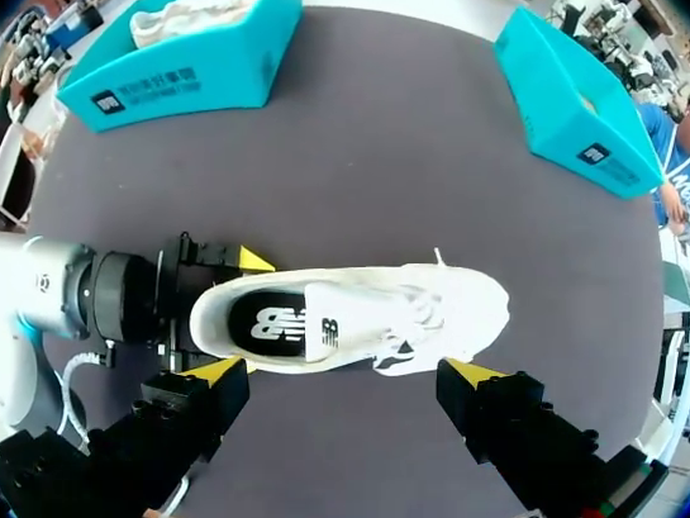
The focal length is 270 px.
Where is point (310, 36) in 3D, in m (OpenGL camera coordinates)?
(-0.059, 0.388, -0.340)

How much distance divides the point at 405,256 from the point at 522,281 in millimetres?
167

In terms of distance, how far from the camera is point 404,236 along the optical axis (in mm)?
289

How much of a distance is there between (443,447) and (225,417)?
0.293 m

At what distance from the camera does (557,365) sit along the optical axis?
10.85 inches

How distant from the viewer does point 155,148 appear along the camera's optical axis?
0.290 m

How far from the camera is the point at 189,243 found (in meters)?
0.215

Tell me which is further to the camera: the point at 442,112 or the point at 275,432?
the point at 442,112

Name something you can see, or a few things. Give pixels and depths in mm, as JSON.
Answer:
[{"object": "shoe", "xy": [363, 314], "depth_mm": 179}]

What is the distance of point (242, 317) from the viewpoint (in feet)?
0.736

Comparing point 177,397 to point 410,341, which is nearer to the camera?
point 177,397

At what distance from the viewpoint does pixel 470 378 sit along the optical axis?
8.5 centimetres

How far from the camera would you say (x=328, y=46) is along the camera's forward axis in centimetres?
33.7

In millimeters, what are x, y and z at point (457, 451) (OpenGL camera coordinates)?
(143, -242, -250)

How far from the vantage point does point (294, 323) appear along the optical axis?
232 millimetres

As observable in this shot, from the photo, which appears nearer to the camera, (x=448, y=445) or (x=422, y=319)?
(x=422, y=319)

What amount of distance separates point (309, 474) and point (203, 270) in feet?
0.884

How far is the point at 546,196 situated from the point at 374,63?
1.102 feet
